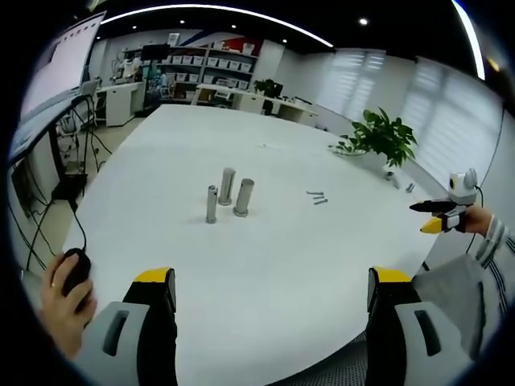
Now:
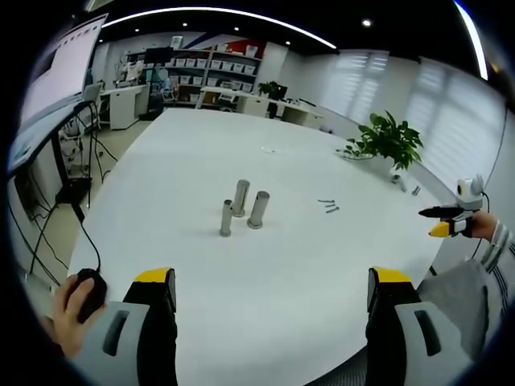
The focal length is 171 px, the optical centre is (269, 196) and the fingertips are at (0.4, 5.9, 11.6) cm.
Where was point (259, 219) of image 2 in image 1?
[244, 207]
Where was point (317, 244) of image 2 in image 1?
[304, 234]
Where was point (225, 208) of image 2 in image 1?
[209, 194]
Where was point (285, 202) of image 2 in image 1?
[274, 192]
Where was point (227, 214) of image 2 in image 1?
[211, 200]
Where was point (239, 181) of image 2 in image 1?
[225, 169]
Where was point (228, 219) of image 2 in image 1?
[213, 206]
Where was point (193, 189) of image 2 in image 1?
[182, 179]
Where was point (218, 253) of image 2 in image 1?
[203, 240]
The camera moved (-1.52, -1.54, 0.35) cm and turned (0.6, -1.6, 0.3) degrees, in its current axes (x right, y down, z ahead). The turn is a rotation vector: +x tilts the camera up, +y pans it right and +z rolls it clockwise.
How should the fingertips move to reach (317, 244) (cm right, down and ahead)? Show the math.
Match in image 1: (304, 234)
Lens distortion: small
Without the rotation = (304, 234) rotated by (-0.6, 1.6, -0.3) degrees = (309, 236)
Disparity in x = 309 - 317 = -8 px, too small to triangulate
Estimated depth: about 29.0 cm
Right of the camera: about 8.6 cm
Down from the camera: about 8.6 cm
Offset = (right, down, depth) - fingertips = (8.6, 8.6, 29.0) - (0.4, 5.9, 11.6) = (8.2, 2.7, 17.4) cm
Between the fingers? no
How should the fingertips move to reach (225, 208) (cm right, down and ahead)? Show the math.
Match in image 1: (209, 194)
Lens distortion: small
Without the rotation = (209, 194) rotated by (-0.6, 1.6, -0.3) degrees = (214, 196)
Disparity in y = 196 - 208 = -12 px
Pixels from centre = 196 - 196 = 0 px
Depth = (focal length * move down - pixels from centre * move ahead) / disparity = (171 * (-1.54) - 0 * 0.35) / (-12) = (-263.34 - 0) / (-12) = -263.34 / (-12) = 21.9 cm
Right of the camera: about -5.8 cm
Down from the camera: about 1.6 cm
Offset = (right, down, depth) - fingertips = (-5.8, 1.6, 21.9) - (0.4, 5.9, 11.6) = (-6.2, -4.3, 10.3) cm
Between the fingers? no
